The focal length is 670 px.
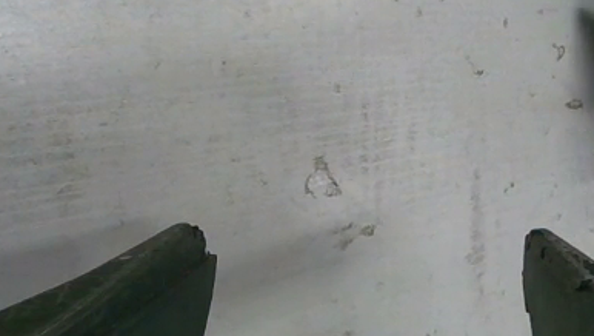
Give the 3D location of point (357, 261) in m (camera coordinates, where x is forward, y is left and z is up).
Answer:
(0.213, -0.020, -0.030)

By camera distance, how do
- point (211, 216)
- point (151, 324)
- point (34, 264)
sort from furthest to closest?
point (211, 216)
point (34, 264)
point (151, 324)

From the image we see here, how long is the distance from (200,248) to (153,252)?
0.02m

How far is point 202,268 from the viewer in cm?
14.5

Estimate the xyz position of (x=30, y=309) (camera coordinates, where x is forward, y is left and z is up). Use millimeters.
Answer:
(101, 38, -20)

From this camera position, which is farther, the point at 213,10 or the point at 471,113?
the point at 471,113

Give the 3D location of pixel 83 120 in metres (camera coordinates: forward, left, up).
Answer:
(0.167, 0.050, 0.011)

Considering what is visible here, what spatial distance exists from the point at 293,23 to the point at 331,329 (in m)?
0.09

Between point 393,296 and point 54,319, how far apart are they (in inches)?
5.71

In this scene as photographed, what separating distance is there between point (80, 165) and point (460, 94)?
0.13 m

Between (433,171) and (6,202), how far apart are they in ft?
0.42

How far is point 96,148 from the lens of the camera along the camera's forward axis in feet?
0.56

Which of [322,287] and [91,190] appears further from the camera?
[322,287]

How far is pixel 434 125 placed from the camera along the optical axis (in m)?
0.22

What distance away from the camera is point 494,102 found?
0.774 feet

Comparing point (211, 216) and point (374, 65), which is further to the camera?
point (374, 65)

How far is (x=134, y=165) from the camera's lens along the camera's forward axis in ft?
0.57

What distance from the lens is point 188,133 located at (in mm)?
180

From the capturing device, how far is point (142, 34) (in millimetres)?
172

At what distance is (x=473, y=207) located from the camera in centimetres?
23.6

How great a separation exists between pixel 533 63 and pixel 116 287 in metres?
0.19

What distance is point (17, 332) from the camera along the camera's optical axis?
9.1 cm

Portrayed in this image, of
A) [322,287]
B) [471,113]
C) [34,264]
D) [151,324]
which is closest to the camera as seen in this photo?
[151,324]
